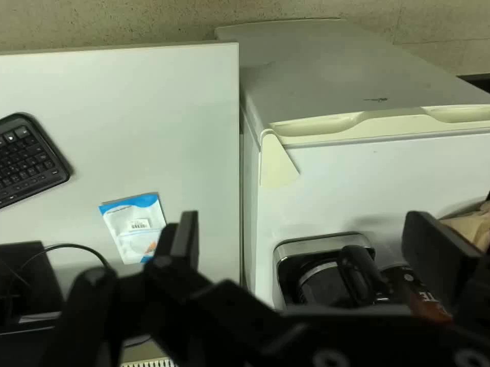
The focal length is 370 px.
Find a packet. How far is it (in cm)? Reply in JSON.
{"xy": [136, 230], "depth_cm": 91.7}
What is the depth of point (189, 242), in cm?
13.1
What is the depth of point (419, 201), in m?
0.779
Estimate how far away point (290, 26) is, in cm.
129.5
